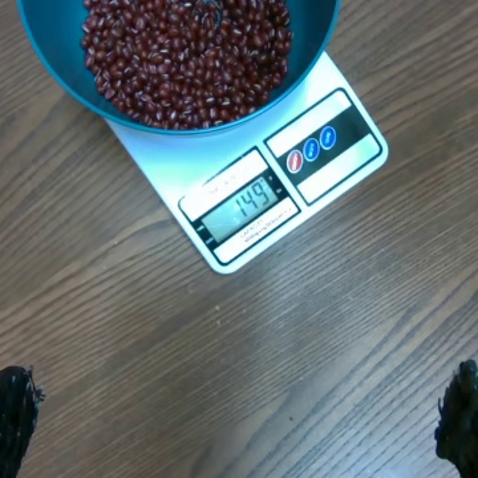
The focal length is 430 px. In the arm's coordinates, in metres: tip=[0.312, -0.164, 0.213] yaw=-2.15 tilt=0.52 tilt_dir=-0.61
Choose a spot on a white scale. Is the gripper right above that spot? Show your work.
White scale: pixel (246, 179)
Going straight down, the gripper lands at: (238, 305)
Error right in the image: about 0.004 m
Error up in the image: about 0.089 m
Image right, in the arm's axes = (cos(yaw), sin(yaw)) = (cos(-2.15), sin(-2.15)) = (-0.547, -0.837)
Image up, in the arm's axes = (-sin(yaw), cos(yaw)) = (0.837, -0.547)
Move = error right * image right + error up * image up = 0.004 * (-0.547, -0.837) + 0.089 * (0.837, -0.547) = (0.072, -0.052) m
Goal = tip + move = (0.312, -0.164) + (0.072, -0.052) = (0.384, -0.216) m
Length of the move = sqrt(0.072^2 + (-0.052)^2) = 0.089 m
Lined up (within 0.02 m)? 0.089 >= 0.02, so no
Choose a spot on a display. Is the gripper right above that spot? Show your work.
Display: pixel (239, 210)
Going straight down, the gripper lands at: (238, 305)
Error right in the image: about 0.000 m
Error up in the image: about 0.068 m
Image right, in the arm's axes = (cos(yaw), sin(yaw)) = (cos(-2.15), sin(-2.15)) = (-0.547, -0.837)
Image up, in the arm's axes = (-sin(yaw), cos(yaw)) = (0.837, -0.547)
Move = error right * image right + error up * image up = 0.000 * (-0.547, -0.837) + 0.068 * (0.837, -0.547) = (0.057, -0.037) m
Goal = tip + move = (0.312, -0.164) + (0.057, -0.037) = (0.369, -0.201) m
Length of the move = sqrt(0.057^2 + (-0.037)^2) = 0.068 m
Lined up (within 0.02 m)? 0.068 >= 0.02, so no
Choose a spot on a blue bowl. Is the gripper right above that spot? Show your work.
Blue bowl: pixel (56, 24)
Going straight down, the gripper lands at: (238, 305)
Error right in the image: about -0.107 m
Error up in the image: about 0.165 m
Image right, in the arm's axes = (cos(yaw), sin(yaw)) = (cos(-2.15), sin(-2.15)) = (-0.547, -0.837)
Image up, in the arm's axes = (-sin(yaw), cos(yaw)) = (0.837, -0.547)
Move = error right * image right + error up * image up = -0.107 * (-0.547, -0.837) + 0.165 * (0.837, -0.547) = (0.197, -0.001) m
Goal = tip + move = (0.312, -0.164) + (0.197, -0.001) = (0.509, -0.165) m
Length of the move = sqrt(0.197^2 + (-0.001)^2) = 0.197 m
Lined up (within 0.02 m)? 0.197 >= 0.02, so no
